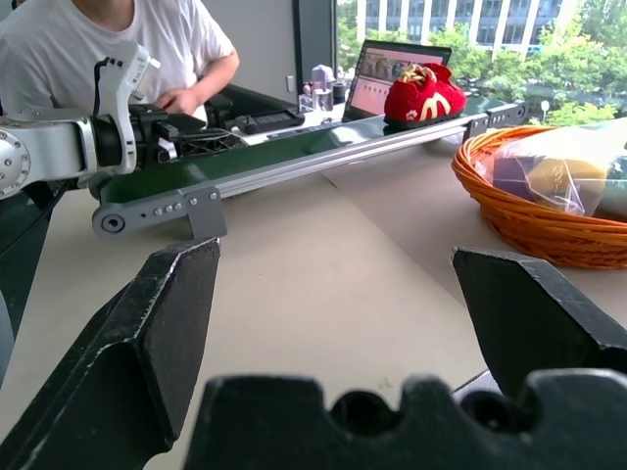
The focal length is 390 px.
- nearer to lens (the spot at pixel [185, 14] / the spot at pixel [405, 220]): The spot at pixel [405, 220]
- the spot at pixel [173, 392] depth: 0.07 m
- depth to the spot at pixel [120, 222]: 0.35 m
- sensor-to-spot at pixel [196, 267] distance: 0.08 m
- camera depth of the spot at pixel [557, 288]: 0.07 m
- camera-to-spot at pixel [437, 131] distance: 0.48 m
